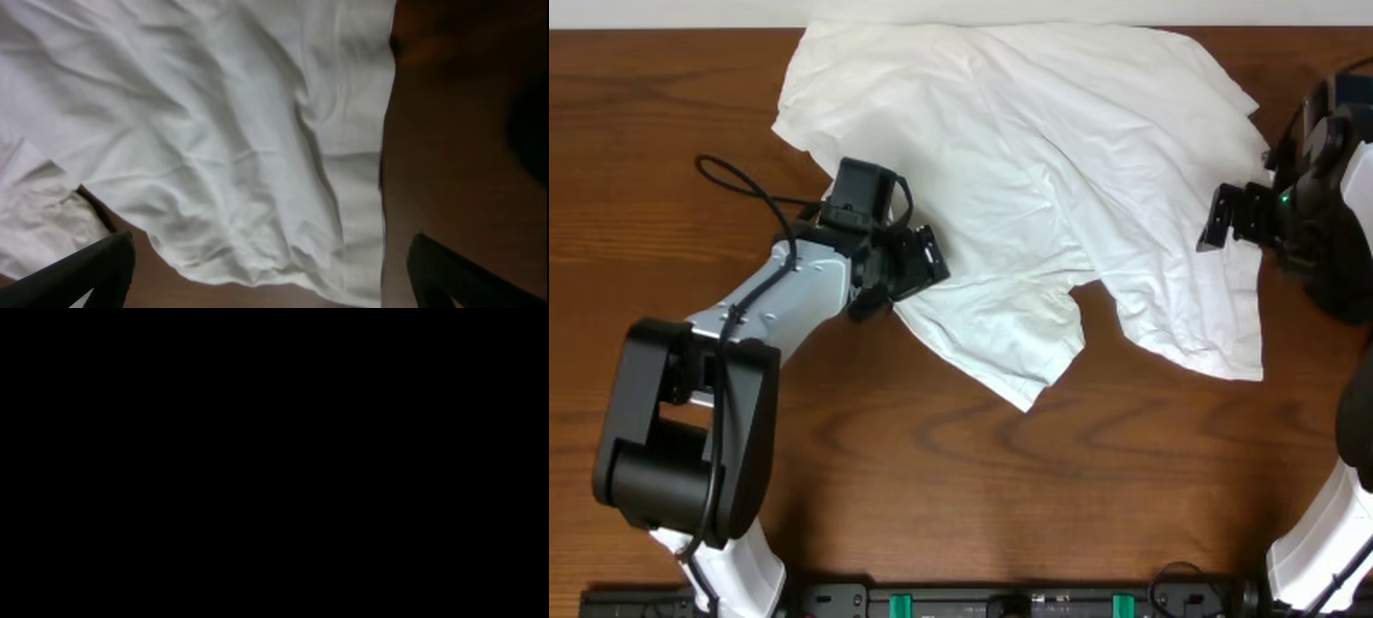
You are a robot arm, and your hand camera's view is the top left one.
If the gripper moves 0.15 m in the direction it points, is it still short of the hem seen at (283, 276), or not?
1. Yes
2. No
2.
